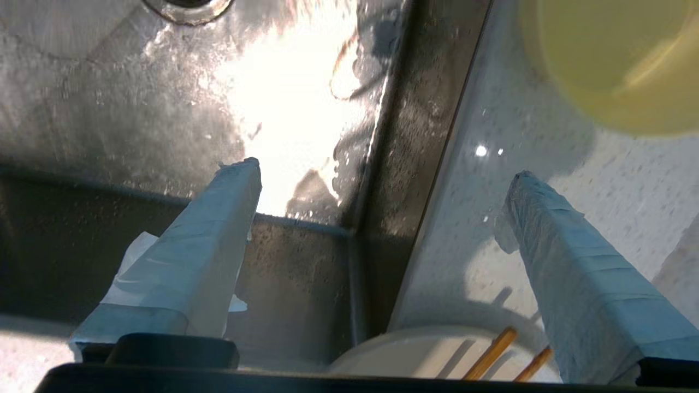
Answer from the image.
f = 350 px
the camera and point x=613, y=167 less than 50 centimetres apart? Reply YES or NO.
YES
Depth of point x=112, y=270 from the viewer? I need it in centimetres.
34.2 centimetres.
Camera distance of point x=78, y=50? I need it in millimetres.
About 380 millimetres.
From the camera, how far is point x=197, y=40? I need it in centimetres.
37.7 centimetres, roughly.
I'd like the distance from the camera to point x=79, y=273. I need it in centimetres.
It's 33.2 centimetres away.
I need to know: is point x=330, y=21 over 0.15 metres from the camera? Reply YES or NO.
YES
